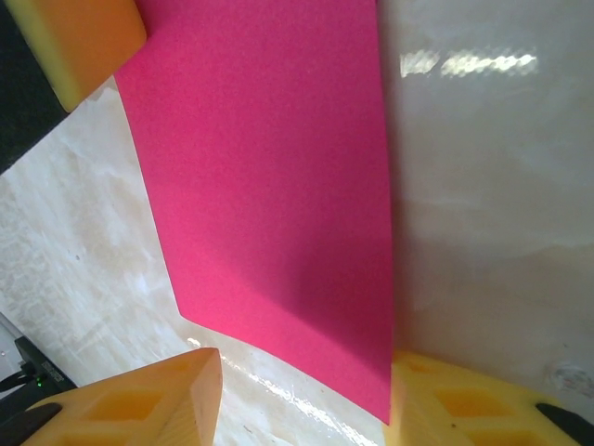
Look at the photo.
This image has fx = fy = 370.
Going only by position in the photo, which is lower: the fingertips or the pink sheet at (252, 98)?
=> The fingertips
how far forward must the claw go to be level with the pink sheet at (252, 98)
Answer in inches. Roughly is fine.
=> 1
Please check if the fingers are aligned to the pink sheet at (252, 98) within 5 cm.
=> No
